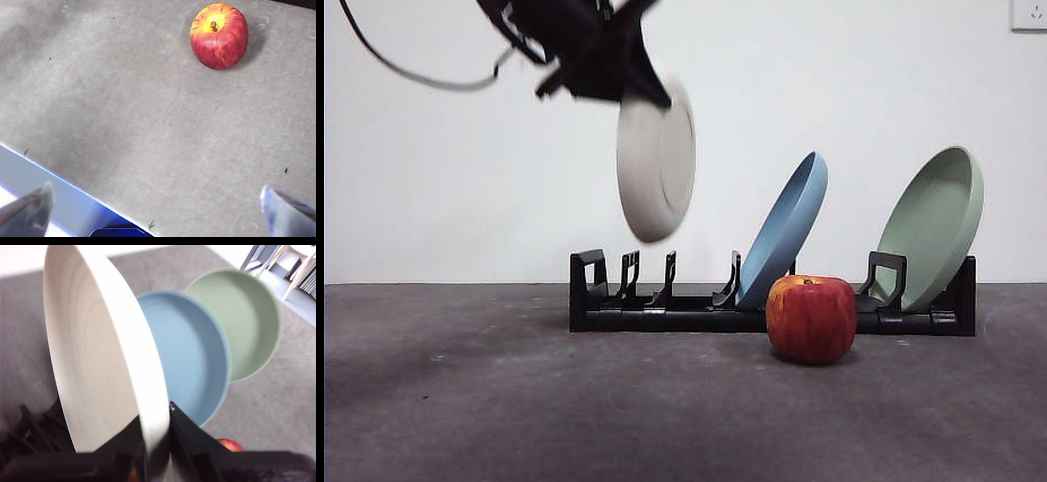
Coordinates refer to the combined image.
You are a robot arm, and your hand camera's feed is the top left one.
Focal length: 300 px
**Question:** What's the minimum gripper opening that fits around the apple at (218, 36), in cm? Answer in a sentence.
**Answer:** The apple at (218, 36) measures 6.8 centimetres across.

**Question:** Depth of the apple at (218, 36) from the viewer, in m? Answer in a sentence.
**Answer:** The apple at (218, 36) lies at roughly 0.347 metres from the camera.

